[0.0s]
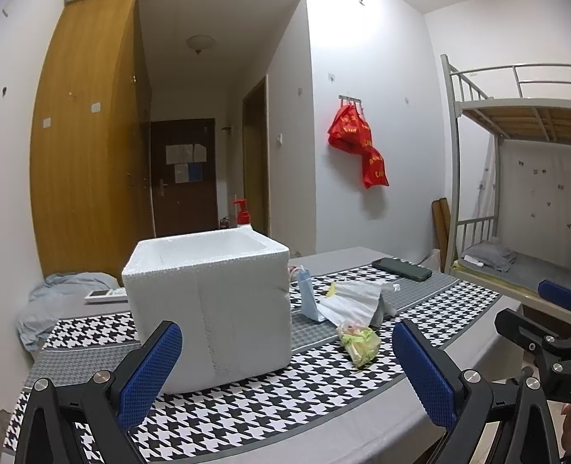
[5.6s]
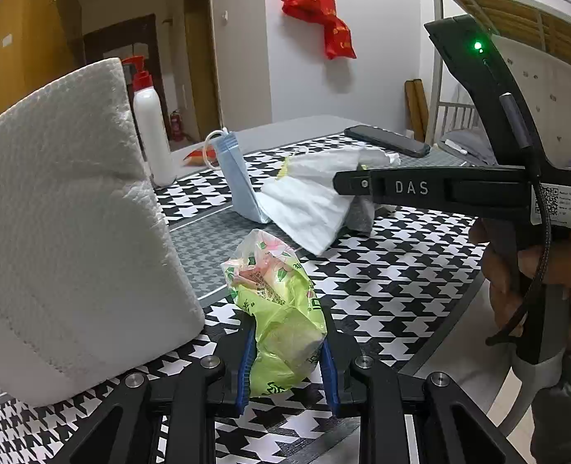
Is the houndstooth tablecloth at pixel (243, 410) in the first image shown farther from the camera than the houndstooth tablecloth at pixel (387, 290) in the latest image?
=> Yes.
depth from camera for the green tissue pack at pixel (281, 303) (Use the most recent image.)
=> 101 mm.
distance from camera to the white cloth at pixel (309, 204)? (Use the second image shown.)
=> 229 mm.
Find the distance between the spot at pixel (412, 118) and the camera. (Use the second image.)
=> 1949 mm.
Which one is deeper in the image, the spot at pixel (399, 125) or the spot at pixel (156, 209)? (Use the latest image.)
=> The spot at pixel (399, 125).
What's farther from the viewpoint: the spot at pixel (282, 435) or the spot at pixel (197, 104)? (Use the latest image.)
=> The spot at pixel (197, 104).
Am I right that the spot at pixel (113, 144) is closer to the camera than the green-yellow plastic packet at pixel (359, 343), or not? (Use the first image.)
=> No.
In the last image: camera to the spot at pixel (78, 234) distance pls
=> 77 mm.
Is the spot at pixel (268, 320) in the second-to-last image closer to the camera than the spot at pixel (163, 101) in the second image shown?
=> Yes.
